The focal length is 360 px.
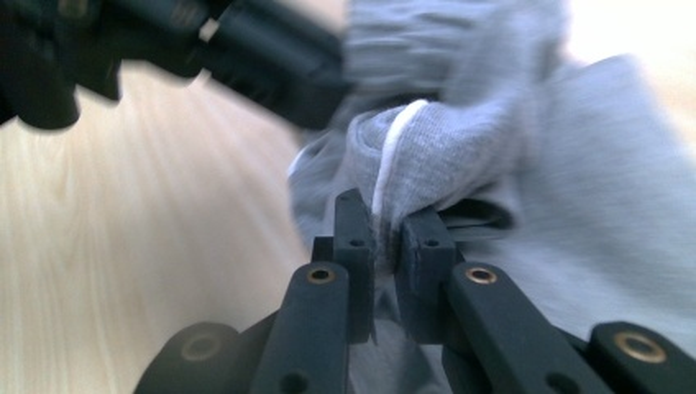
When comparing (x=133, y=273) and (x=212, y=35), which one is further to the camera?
(x=133, y=273)

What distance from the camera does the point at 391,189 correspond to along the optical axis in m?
0.095

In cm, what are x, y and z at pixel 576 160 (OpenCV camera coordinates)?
(9.0, -1.4, 13.9)

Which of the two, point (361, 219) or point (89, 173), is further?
point (89, 173)

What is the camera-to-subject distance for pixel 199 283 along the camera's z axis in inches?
7.84

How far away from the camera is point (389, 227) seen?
0.311 feet

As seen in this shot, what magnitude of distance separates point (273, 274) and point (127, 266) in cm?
10.1

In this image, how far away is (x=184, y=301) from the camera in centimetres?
19.4

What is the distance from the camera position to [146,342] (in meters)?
0.186

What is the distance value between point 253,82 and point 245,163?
0.149 m

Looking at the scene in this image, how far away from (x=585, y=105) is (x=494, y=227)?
77 millimetres

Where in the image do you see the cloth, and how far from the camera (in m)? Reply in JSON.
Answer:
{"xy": [444, 148], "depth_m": 0.093}

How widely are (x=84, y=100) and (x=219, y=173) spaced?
227mm

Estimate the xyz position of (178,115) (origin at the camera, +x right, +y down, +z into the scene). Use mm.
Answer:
(-144, -69, 302)

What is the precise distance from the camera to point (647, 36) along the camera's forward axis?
22.7 centimetres

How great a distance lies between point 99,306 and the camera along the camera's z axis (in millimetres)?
207

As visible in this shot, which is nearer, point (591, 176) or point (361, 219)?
point (361, 219)

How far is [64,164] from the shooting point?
301 millimetres
